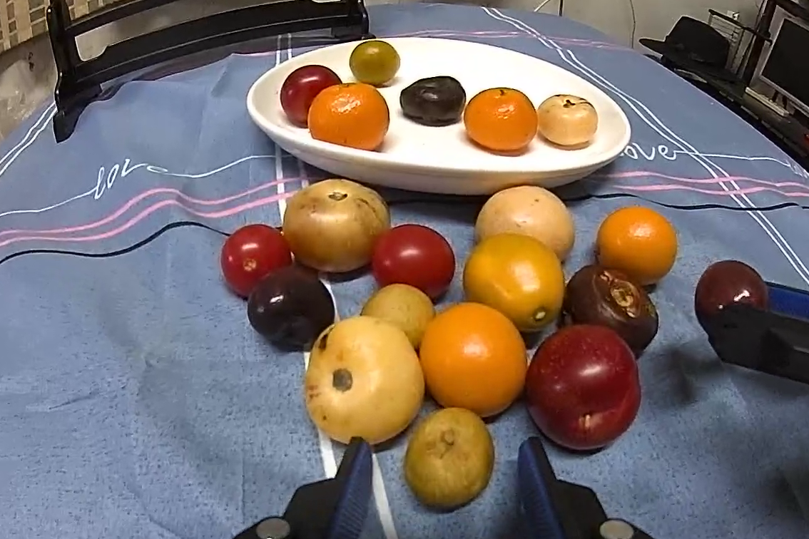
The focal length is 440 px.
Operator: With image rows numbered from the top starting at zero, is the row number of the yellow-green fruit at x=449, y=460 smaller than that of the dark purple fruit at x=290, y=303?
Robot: no
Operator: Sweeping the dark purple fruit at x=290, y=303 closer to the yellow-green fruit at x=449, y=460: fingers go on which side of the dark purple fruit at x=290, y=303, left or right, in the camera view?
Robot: left
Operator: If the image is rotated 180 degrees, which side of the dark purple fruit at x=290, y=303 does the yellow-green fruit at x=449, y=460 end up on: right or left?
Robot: left
